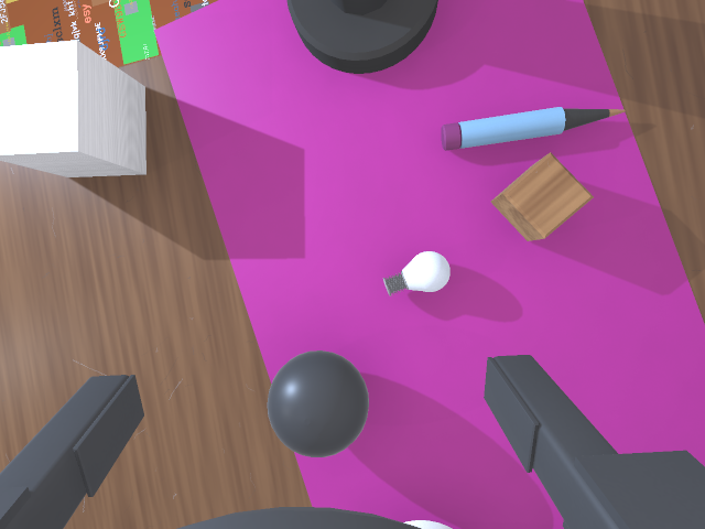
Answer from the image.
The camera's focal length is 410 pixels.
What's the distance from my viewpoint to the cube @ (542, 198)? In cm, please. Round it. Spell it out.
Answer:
Twenty-one centimetres.
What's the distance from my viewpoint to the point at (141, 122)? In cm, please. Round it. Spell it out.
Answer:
Twenty-seven centimetres.
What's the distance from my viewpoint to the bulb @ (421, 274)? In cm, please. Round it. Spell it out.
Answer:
Twenty-three centimetres.
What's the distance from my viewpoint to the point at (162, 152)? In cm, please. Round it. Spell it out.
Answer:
Twenty-seven centimetres.
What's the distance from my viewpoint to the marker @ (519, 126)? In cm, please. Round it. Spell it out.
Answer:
Twenty-three centimetres.
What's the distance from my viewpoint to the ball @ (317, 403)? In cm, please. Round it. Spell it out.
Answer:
Twenty centimetres.
